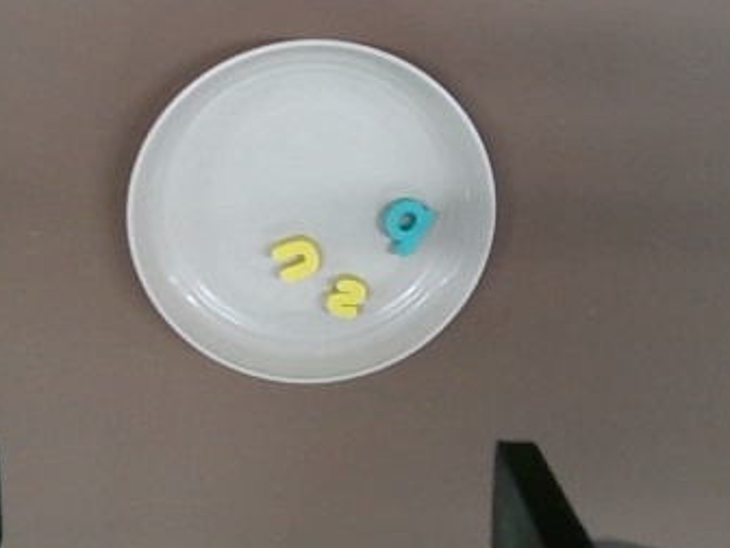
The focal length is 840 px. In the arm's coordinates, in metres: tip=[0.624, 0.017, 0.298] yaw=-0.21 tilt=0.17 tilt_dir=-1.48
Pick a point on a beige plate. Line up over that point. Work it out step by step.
Beige plate: at (261, 142)
Going straight down, the gripper lands at: (254, 110)
Gap right in the image ≈ 0.004 m
Gap up in the image ≈ -0.019 m
Image right, in the arm's axes = (cos(yaw), sin(yaw)) = (cos(-0.21), sin(-0.21)) = (0.978, -0.208)
Image up, in the arm's axes = (-sin(yaw), cos(yaw)) = (0.208, 0.978)
Move = gap right · image right + gap up · image up = 0.004 · (0.978, -0.208) + (-0.019) · (0.208, 0.978) = (0.000, -0.019) m
Goal = tip + move = (0.624, 0.017) + (0.000, -0.019) = (0.624, -0.002) m
Length of the move = √(0.000² + (-0.019)²) = 0.019 m
Lined up before moving (within 0.02 m)? 0.019 < 0.02, so yes
